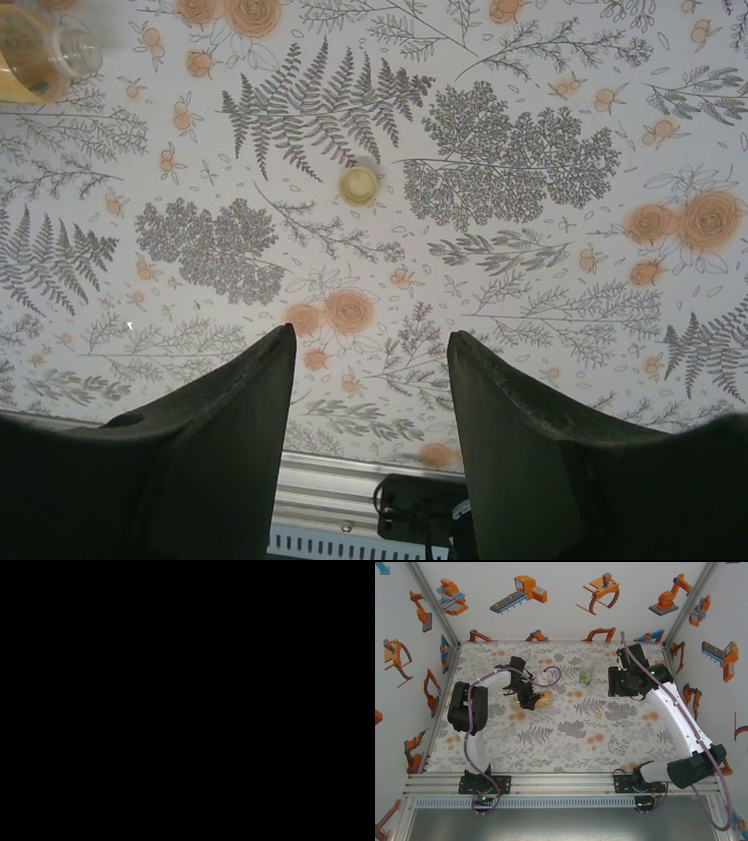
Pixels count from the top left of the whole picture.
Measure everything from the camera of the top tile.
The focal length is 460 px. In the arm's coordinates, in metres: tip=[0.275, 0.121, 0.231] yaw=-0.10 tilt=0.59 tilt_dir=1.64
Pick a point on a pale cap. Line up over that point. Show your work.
Pale cap: pixel (359, 184)
Where the gripper would land: (407, 224)
Error right in the image ≈ -0.036 m
Error up in the image ≈ 0.031 m
Image right, in the arm's axes = (cos(yaw), sin(yaw)) = (cos(-0.10), sin(-0.10)) = (0.995, -0.100)
Image up, in the arm's axes = (-sin(yaw), cos(yaw)) = (0.100, 0.995)
Move = error right * image right + error up * image up = -0.036 * (0.995, -0.100) + 0.031 * (0.100, 0.995) = (-0.033, 0.034) m
New position = tip + move = (0.275, 0.121) + (-0.033, 0.034) = (0.242, 0.155) m
Distance to move = sqrt((-0.033)^2 + 0.034^2) = 0.047 m
Already lined up (within 0.02 m)? 0.047 >= 0.02, so no
